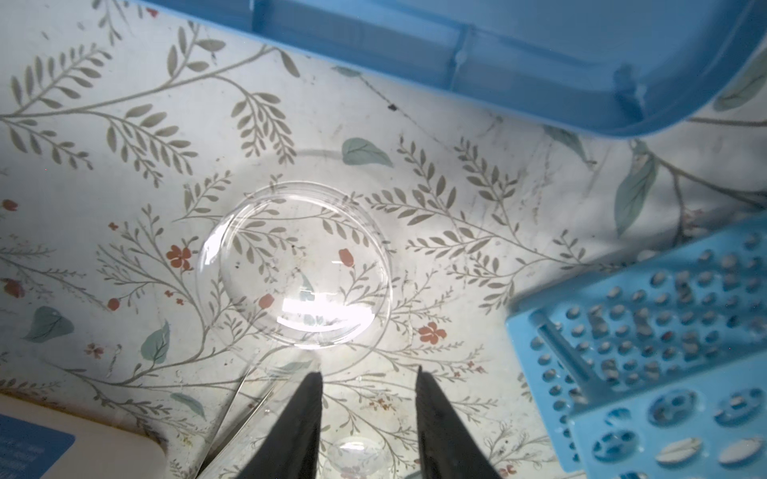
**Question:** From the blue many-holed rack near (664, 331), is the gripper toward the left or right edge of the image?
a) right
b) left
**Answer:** b

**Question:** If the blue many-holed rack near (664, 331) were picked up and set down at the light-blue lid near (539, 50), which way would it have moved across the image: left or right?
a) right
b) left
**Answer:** b

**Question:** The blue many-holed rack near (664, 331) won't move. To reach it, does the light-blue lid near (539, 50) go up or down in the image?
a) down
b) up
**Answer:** a

